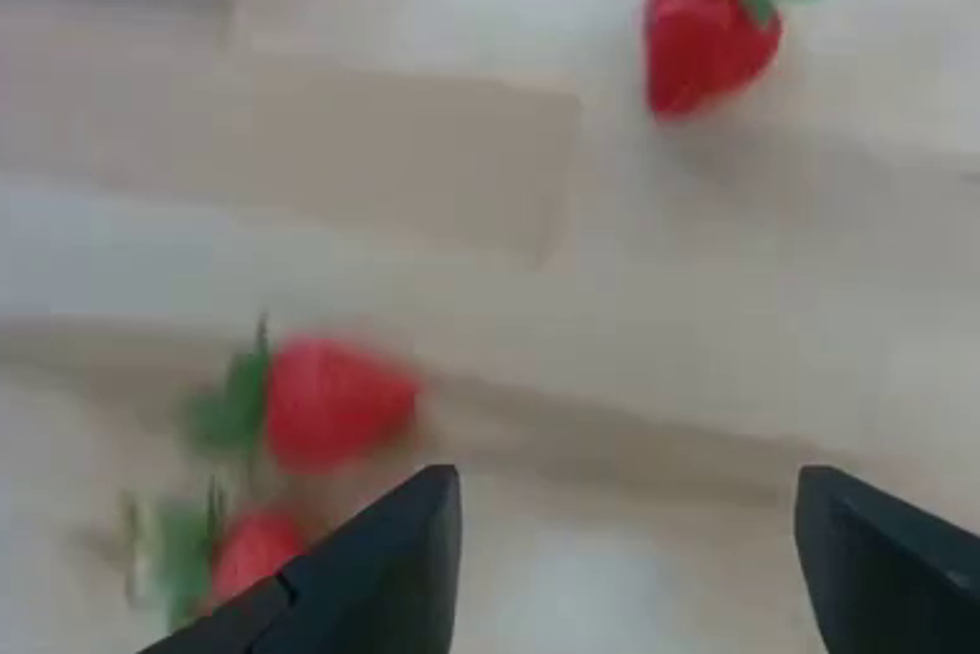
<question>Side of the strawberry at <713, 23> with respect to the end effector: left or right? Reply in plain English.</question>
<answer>To line up with the strawberry at <713, 23>, the gripper must shift right.</answer>
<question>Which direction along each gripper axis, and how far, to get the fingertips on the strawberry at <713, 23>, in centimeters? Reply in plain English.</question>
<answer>Measured from the fingertips in the gripper's frame, the strawberry at <713, 23> lies 2.0 cm to the right, 6.1 cm up and 9.5 cm forward.</answer>
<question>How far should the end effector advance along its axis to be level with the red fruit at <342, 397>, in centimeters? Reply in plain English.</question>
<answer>Looking down the gripper's axis, the fingertips are behind the red fruit at <342, 397> by 7.5 cm.</answer>
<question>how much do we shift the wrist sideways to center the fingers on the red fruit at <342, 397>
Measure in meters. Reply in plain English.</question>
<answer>The side-to-side move that centers the gripper on the red fruit at <342, 397> is 0.063 m to the left.</answer>
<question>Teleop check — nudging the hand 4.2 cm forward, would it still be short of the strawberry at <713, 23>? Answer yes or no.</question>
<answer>Yes</answer>
